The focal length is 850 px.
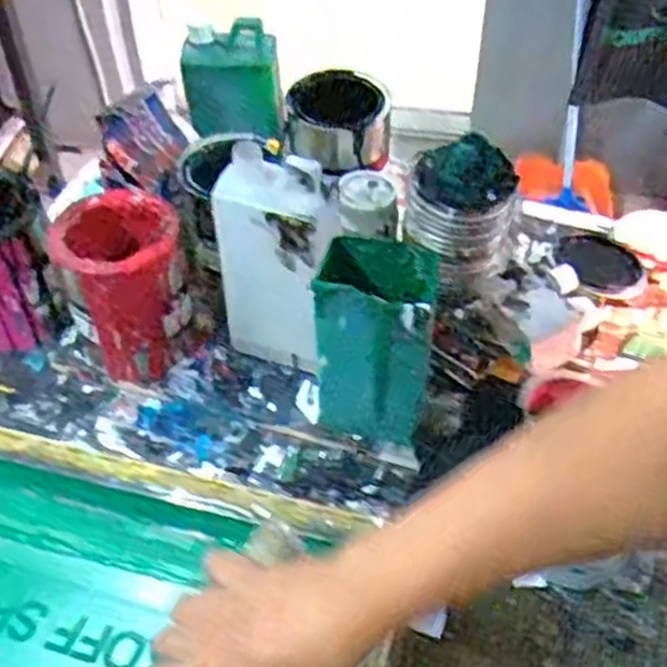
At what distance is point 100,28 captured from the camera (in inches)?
85.64

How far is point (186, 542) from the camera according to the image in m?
0.676

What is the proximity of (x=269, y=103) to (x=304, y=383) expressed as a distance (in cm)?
30.5

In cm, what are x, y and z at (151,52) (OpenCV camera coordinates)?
(-52.0, -80.5, 247.6)

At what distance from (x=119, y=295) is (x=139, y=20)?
74.26 inches

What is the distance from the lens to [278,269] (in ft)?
2.413

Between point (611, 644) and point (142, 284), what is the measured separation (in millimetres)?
487

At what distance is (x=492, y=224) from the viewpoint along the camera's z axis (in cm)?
80.1

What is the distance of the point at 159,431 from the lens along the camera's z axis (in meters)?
0.797

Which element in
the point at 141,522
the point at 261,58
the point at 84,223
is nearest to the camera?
the point at 141,522

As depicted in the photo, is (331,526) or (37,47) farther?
(37,47)

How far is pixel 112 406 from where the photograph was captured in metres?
0.821

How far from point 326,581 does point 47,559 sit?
30.8 centimetres

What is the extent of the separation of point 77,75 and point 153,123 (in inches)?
59.93

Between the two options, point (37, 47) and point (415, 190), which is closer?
point (415, 190)

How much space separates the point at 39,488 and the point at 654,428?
53.4 centimetres

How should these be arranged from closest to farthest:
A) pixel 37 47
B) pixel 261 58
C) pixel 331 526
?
pixel 331 526 < pixel 261 58 < pixel 37 47

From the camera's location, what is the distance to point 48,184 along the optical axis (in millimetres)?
2299

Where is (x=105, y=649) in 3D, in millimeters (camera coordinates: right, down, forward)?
(-164, 229, 621)

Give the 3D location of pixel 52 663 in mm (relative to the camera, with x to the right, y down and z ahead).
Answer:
(-202, 237, 617)

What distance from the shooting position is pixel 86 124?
2286 mm

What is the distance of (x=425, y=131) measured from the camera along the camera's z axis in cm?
241.7

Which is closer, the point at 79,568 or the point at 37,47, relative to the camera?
the point at 79,568
